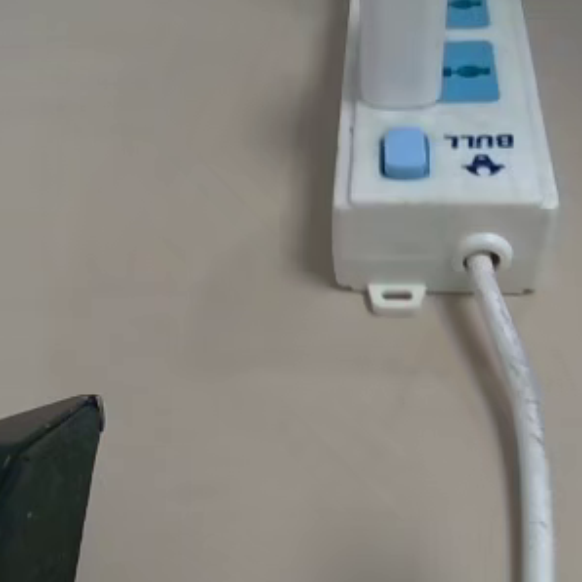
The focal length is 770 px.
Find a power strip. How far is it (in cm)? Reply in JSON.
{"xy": [446, 180], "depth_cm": 19.7}
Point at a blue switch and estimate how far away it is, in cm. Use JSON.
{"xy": [403, 149], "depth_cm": 20.1}
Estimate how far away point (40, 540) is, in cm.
7.9
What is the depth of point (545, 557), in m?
0.169
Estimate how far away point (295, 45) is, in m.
0.304
